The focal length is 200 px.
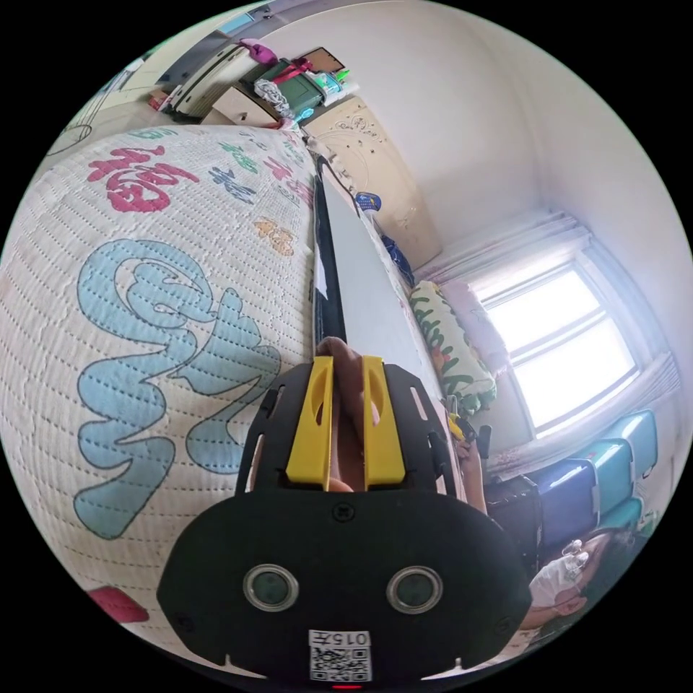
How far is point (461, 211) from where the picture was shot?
2246 mm

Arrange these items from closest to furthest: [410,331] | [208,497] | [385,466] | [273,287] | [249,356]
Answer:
[385,466] < [208,497] < [249,356] < [273,287] < [410,331]

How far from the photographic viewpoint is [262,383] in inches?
7.25

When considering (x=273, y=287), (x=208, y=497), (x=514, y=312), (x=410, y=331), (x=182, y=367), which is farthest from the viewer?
(x=514, y=312)

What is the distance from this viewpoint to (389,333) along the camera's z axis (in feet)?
1.882

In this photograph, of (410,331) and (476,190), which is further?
(476,190)

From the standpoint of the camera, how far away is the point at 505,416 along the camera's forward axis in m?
1.601

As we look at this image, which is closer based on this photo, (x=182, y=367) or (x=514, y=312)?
(x=182, y=367)

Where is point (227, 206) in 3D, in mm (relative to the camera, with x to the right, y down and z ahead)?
(-175, -211, 211)

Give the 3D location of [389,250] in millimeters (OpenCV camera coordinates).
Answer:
(465, -1233, 2204)

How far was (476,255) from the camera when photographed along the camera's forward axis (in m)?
2.247

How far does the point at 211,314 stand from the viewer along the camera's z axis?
15.9cm

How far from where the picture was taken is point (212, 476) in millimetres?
111

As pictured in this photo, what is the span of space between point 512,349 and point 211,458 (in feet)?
9.213

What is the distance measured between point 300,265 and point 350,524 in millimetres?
349

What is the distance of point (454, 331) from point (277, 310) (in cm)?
159.6

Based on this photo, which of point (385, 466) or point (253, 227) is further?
point (253, 227)

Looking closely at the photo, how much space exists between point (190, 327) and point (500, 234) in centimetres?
346.3

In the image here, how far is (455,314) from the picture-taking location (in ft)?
5.578

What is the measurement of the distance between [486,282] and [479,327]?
104.8 cm

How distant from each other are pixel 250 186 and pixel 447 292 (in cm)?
201.9

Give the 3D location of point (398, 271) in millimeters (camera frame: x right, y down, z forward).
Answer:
(544, -942, 2161)

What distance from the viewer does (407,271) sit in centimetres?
254.9
